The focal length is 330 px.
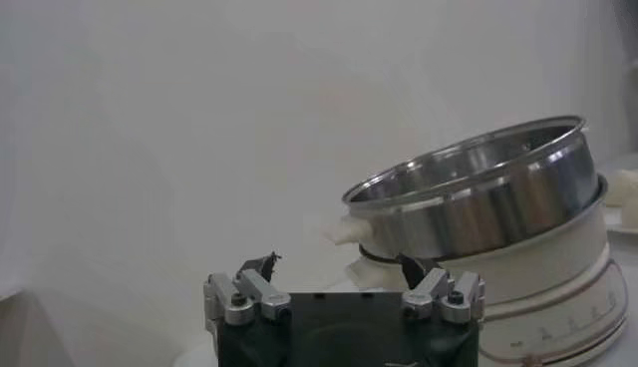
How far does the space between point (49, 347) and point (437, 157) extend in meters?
0.861

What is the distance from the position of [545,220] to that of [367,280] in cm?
19.6

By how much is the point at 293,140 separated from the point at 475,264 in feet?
1.581

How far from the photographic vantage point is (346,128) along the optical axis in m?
0.716

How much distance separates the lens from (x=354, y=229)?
1.242 ft

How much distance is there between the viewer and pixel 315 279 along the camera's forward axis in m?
0.737

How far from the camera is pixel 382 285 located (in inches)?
14.93

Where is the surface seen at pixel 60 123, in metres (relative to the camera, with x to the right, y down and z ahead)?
(-0.513, -0.121, 0.640)

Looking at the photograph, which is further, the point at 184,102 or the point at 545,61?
the point at 545,61

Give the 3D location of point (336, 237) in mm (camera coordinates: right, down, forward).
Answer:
(19, 62, 385)

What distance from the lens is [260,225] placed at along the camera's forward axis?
0.712 meters

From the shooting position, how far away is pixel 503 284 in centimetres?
29.5

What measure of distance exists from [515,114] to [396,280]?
0.624 m

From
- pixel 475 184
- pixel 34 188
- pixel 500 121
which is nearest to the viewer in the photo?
pixel 475 184

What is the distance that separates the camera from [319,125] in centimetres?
70.8

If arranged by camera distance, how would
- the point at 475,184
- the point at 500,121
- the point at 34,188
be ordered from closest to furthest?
the point at 475,184
the point at 34,188
the point at 500,121

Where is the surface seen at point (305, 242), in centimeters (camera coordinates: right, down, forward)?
(-3.3, 12.8, 72.8)

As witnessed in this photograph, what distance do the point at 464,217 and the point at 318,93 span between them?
486 mm

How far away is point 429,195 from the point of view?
300mm

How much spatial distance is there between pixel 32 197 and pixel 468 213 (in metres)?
0.789

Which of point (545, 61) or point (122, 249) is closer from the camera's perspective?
point (122, 249)

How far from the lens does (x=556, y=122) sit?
390mm

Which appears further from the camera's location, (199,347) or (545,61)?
(545,61)
